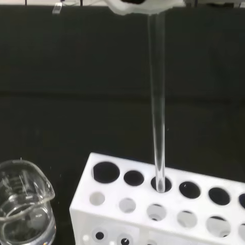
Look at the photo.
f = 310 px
The vector from the white test tube rack at (169, 209) to the point at (192, 219) has a length of 22 mm.
The vector from the point at (39, 18) to the point at (72, 28) has a length of 94 mm.
The vector from the point at (156, 228) to the point at (64, 141) has a length of 227 mm.
The vector from the point at (189, 134) to the point at (95, 136) has a length of 144 mm.
Judging by eye, the white test tube rack at (169, 209) is 299 mm from the camera.
Seen from the camera, the point at (192, 219) lies at a depth of 294 mm.
